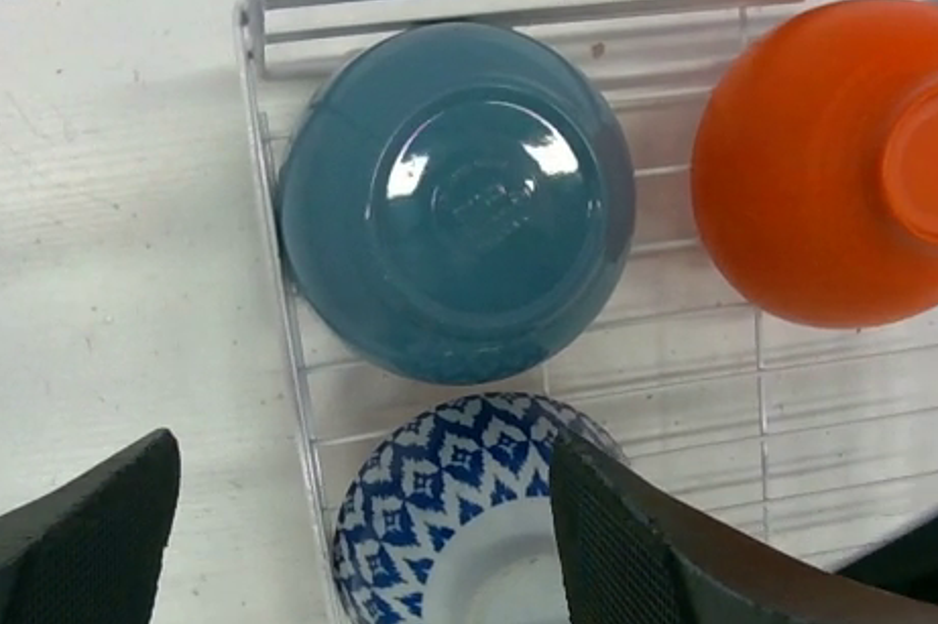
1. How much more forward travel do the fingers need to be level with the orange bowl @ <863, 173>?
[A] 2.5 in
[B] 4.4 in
B
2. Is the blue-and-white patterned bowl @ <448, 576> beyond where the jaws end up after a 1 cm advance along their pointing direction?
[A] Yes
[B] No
A
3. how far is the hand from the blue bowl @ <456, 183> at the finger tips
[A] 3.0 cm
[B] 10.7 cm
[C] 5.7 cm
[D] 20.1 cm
B
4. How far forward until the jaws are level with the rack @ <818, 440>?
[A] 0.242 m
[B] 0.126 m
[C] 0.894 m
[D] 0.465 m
B
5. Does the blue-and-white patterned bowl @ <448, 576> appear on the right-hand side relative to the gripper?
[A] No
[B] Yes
B
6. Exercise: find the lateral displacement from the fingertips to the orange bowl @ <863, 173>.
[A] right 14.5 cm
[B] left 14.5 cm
A
